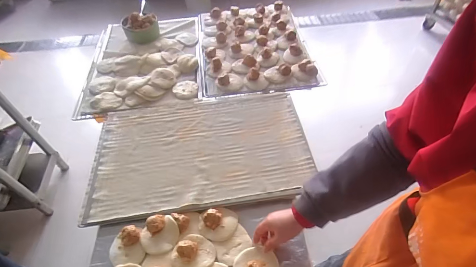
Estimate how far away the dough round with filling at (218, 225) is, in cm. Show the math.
Endpoints: (199, 224), (238, 224)
True size ≈ 9.3 cm
Apparent size = 238 - 199 = 39 px
Focal length ≈ 280 px
Distance = focal length · true size / apparent size = 280 · 9.3 / 39 = 66.8 cm
